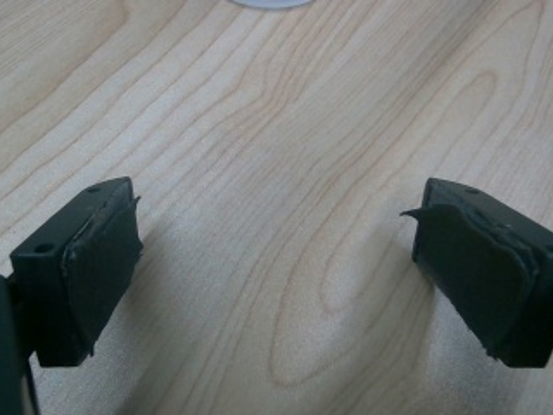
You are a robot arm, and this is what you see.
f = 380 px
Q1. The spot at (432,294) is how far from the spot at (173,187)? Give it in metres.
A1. 0.078 metres

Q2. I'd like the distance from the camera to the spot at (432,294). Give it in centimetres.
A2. 10.2 centimetres

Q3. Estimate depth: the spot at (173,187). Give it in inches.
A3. 4.3 inches

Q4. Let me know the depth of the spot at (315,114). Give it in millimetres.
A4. 124 millimetres

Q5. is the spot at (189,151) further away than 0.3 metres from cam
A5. No

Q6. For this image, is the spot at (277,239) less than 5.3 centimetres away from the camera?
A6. No

